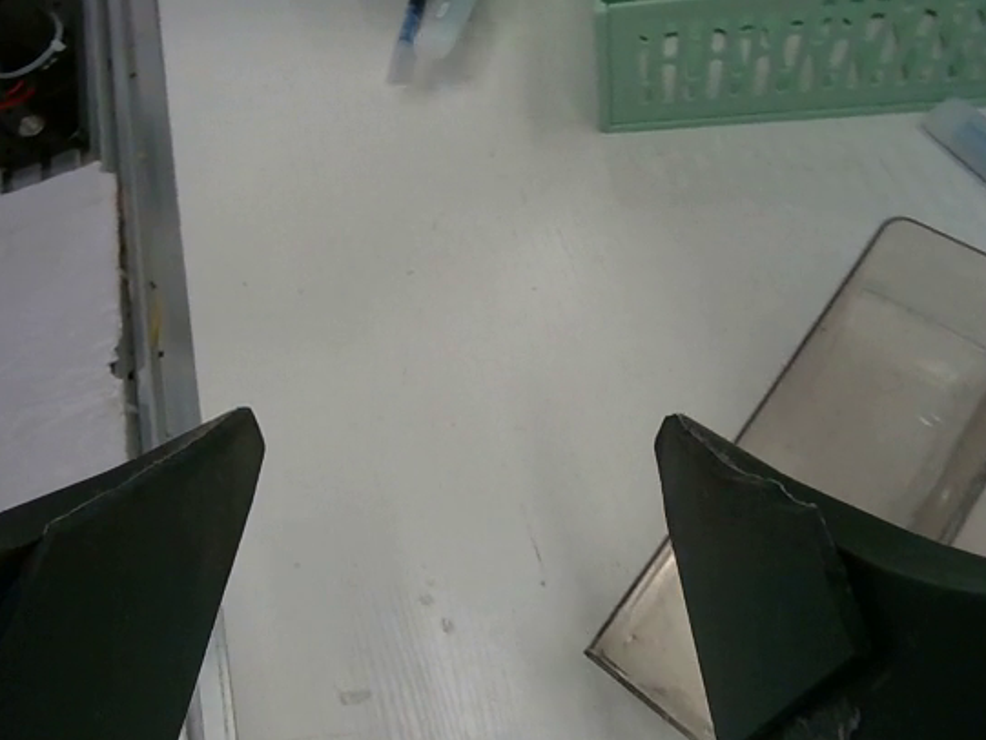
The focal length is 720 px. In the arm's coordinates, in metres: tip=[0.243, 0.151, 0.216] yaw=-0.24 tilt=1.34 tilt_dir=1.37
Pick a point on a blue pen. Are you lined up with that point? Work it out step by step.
Blue pen: at (983, 146)
Spot straight below the gripper: (536, 578)
Gap right in the picture: about 0.238 m
Gap up in the picture: about 0.207 m
Picture right, in the arm's axes = (cos(yaw), sin(yaw)) = (cos(-0.24), sin(-0.24)) = (0.971, -0.238)
Picture up, in the arm's axes = (-sin(yaw), cos(yaw)) = (0.238, 0.971)
Move = gap right * picture right + gap up * picture up = 0.238 * (0.971, -0.238) + 0.207 * (0.238, 0.971) = (0.280, 0.144) m
Goal = tip + move = (0.243, 0.151) + (0.280, 0.144) = (0.523, 0.295) m
Length of the move = sqrt(0.280^2 + 0.144^2) = 0.315 m
Lined up (within 0.02 m)? 0.315 >= 0.02, so no
